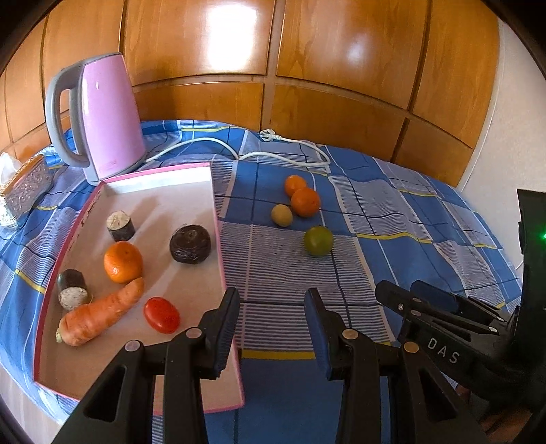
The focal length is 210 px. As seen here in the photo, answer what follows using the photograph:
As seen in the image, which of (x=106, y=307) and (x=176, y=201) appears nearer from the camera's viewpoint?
(x=106, y=307)

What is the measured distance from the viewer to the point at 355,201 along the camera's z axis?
0.324 m

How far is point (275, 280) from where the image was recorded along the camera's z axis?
199mm

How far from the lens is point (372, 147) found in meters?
0.500

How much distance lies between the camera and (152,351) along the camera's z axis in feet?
0.226

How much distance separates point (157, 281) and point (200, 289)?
4.4 cm

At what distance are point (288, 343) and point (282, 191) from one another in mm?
221

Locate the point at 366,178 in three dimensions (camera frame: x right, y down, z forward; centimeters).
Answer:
(19.6, -12.1, 38.7)

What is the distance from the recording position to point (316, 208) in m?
0.268

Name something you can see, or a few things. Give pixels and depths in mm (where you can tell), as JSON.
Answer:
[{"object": "pink kettle", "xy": [102, 116]}, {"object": "carrot", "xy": [99, 313], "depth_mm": 120}, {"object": "small yellow fruit", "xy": [282, 215], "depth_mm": 250}, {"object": "red tomato", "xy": [161, 314], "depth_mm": 134}, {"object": "pink-rimmed tray", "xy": [196, 205], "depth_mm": 259}, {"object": "dark round fruit", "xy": [190, 243], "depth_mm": 185}]

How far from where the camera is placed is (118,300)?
13.3cm

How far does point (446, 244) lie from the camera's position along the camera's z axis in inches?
10.82

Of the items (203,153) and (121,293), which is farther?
(203,153)

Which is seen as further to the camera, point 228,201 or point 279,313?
point 228,201

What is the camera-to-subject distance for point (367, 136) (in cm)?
47.8

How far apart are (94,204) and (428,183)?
0.753m

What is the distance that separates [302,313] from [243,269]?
0.070 metres

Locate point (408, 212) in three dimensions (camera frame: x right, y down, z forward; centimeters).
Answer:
(26.0, -4.7, 33.2)
